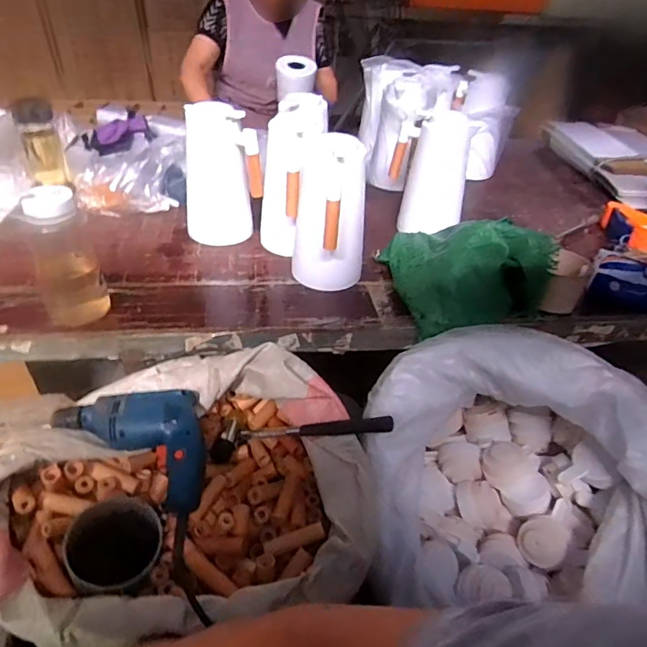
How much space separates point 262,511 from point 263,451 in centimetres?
11.5

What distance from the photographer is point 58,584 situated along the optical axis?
0.538m

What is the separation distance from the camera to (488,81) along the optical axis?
4.546 ft

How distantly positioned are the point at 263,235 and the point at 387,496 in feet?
1.856

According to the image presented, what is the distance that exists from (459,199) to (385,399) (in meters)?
0.584

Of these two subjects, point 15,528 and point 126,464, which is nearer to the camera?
point 15,528

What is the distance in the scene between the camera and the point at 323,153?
0.789 meters

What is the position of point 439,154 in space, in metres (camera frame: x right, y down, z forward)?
(0.243, -0.354, 1.023)

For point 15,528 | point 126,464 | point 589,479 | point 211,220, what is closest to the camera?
point 15,528

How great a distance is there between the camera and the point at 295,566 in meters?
0.594

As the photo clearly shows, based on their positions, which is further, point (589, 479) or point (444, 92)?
point (444, 92)

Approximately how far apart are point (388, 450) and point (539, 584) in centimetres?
28.8

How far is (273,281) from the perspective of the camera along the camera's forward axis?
0.894 metres

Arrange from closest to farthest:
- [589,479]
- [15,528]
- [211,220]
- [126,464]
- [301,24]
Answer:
[15,528], [126,464], [589,479], [211,220], [301,24]

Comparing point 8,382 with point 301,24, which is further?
point 301,24

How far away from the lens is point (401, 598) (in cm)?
64.7

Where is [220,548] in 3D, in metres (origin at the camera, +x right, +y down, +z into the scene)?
(-0.129, 0.281, 0.610)

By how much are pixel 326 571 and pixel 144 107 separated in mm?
1924

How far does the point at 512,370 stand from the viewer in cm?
68.5

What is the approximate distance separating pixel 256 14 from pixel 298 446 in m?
1.546

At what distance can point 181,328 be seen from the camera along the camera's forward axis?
775mm

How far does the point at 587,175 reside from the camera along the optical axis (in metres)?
1.725

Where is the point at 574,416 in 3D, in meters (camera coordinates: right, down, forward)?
(0.362, 0.135, 0.704)
